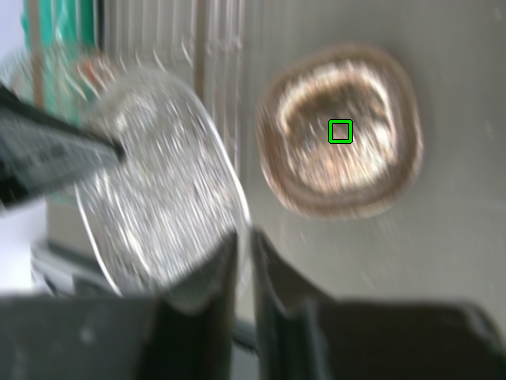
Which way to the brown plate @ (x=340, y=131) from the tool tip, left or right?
Right

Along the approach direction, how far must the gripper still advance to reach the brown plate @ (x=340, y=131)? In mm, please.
143 mm

